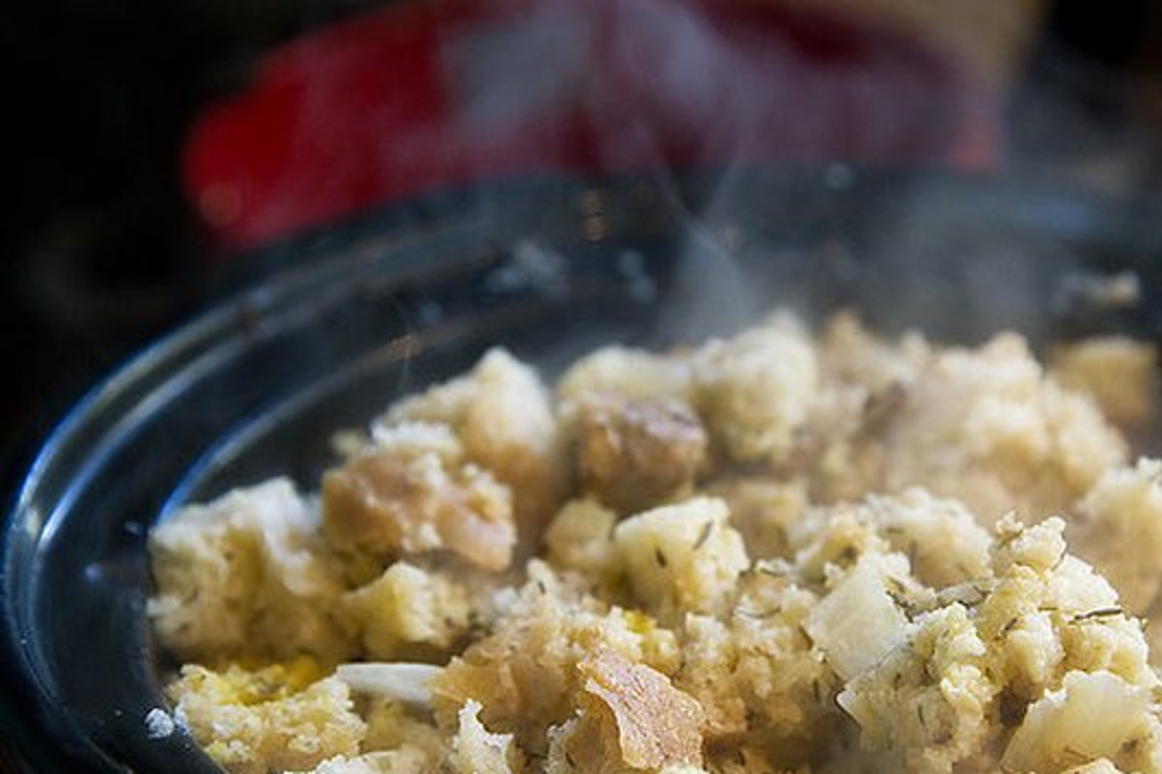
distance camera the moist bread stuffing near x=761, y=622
525mm
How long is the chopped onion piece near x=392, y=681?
20mm
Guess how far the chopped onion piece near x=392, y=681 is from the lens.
530mm
